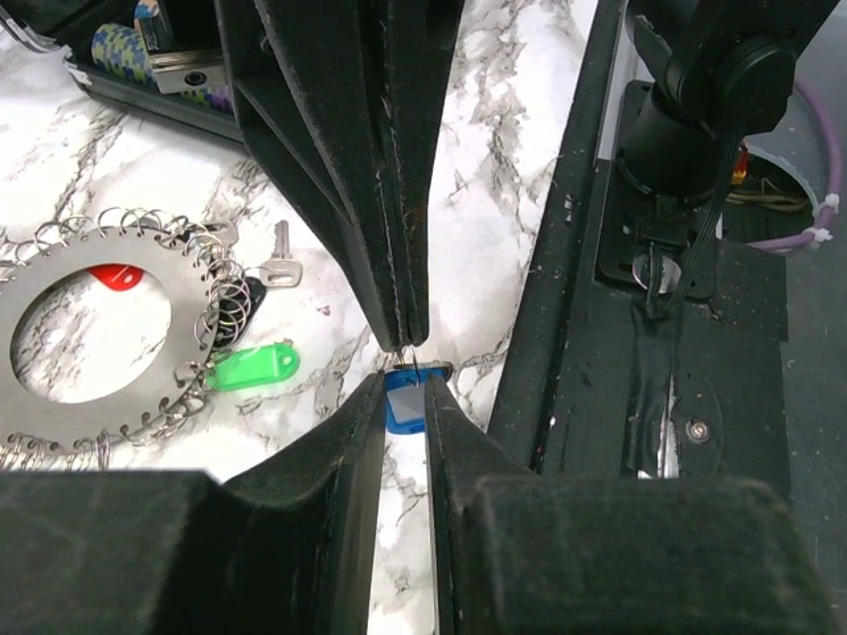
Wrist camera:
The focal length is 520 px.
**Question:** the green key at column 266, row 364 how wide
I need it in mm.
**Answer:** 20 millimeters

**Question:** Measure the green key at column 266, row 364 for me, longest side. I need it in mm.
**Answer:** 47 millimeters

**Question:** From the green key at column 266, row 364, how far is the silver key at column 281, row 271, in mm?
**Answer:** 64 millimeters

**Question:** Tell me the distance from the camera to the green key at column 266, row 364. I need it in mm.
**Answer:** 280 millimeters

